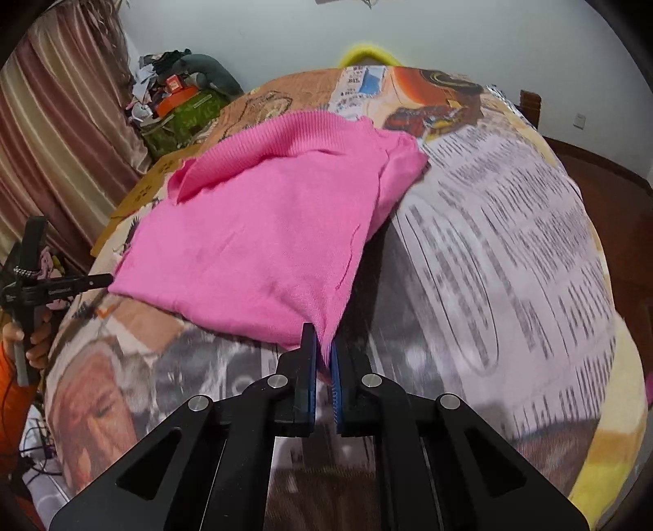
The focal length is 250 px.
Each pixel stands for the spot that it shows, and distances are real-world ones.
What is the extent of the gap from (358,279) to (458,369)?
83 millimetres

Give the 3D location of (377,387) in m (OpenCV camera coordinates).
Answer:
(0.019, 0.037, 0.072)

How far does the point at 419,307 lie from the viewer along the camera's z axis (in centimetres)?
13.7

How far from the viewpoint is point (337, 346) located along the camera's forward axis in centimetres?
9.9

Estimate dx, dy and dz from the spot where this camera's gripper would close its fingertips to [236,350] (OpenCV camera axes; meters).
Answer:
(-0.053, 0.013, 0.018)

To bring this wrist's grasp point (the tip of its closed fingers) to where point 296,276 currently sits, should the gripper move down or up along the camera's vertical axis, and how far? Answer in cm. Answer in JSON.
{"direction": "up", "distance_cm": 3.3}

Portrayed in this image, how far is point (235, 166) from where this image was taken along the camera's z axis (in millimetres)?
233

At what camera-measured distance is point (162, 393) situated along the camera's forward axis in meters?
0.124

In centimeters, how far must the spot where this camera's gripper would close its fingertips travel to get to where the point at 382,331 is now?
3.8

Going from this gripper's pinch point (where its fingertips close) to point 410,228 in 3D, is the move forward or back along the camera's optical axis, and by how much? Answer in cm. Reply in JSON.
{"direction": "forward", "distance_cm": 2.9}

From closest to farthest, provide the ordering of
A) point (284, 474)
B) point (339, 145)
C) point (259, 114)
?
point (284, 474) < point (339, 145) < point (259, 114)

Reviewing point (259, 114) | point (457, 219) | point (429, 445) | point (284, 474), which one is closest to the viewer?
point (429, 445)

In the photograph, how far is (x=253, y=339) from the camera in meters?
0.150

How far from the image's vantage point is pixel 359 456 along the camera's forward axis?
0.342 ft

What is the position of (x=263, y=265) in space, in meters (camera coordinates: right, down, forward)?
(-0.034, -0.004, 0.156)

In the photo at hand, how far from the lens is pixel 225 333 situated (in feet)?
0.516

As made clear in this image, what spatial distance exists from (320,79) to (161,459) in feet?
2.469

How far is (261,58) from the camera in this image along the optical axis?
1096 mm

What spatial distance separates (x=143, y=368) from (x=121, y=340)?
46 millimetres

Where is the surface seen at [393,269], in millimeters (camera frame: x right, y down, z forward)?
(46, -1, 153)

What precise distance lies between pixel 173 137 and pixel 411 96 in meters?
1.541

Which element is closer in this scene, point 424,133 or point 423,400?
point 423,400

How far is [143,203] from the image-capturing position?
2.040ft

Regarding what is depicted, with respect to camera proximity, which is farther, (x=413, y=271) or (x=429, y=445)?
(x=413, y=271)

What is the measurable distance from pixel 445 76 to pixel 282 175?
512 mm

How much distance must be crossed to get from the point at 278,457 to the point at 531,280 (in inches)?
6.84

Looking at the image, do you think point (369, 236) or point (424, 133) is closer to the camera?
point (369, 236)
